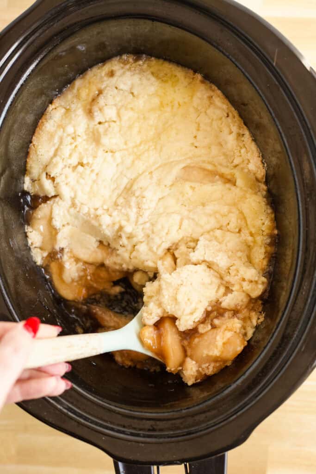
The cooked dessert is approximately 194 mm in width.
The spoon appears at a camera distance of 462 mm.
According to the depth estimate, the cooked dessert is 521 mm from the camera.
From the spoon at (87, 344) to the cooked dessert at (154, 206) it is 123 mm.
